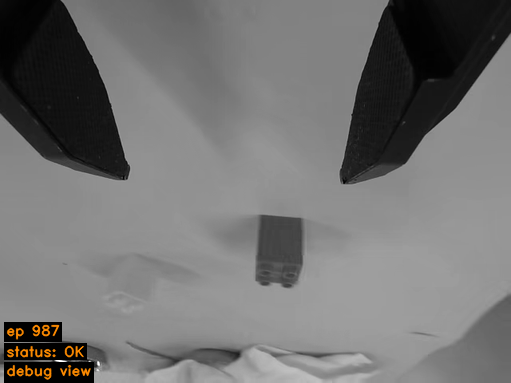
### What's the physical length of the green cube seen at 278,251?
Approx. 1.9 inches.

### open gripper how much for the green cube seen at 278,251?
Approx. 1.2 inches.

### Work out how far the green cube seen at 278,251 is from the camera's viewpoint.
Approx. 8.0 inches.

